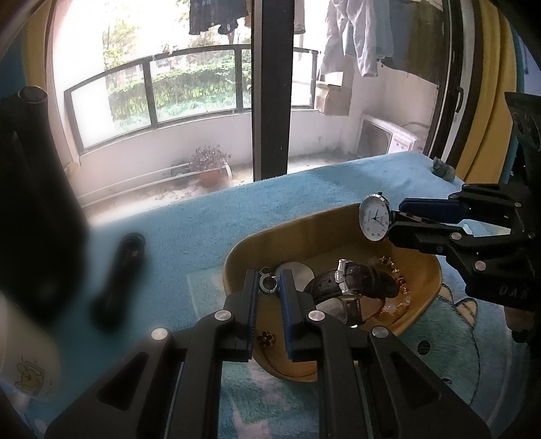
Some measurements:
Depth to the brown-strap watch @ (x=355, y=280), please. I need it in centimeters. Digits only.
10.6
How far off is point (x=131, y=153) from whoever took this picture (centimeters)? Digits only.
133.1
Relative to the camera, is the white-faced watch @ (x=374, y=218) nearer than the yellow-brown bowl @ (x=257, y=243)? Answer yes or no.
Yes
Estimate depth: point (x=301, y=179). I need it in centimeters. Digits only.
31.4
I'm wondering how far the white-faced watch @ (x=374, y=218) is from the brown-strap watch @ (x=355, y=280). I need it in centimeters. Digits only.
5.1
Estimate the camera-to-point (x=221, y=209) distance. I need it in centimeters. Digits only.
26.3
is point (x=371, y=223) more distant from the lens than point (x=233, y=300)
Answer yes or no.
Yes
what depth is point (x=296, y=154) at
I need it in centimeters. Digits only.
195.8
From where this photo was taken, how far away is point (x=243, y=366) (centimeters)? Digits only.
12.5
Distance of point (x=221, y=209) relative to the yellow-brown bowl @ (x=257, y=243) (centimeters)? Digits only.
12.1
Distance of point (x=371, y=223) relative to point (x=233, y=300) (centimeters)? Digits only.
10.6
